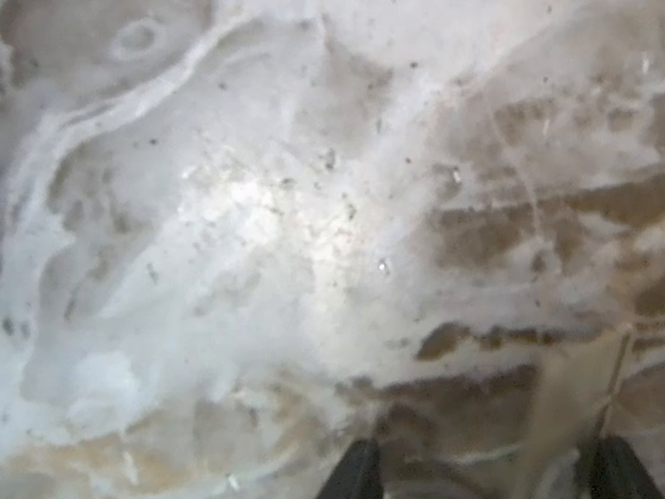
**Along the viewing direction, how far away is the thin beige strip at (x=565, y=415)? Round it. Spell it out.**
nine centimetres

**What is the distance between the camera and point (x=270, y=29)? Round it. Spell it out.**
nine centimetres

**Determine whether point (x=456, y=153) or point (x=72, y=172) is closer to the camera.**
point (x=456, y=153)

**For this image, is the camera closer to point (x=572, y=69) or not, when compared with point (x=240, y=411)? (Y/N)**
Y

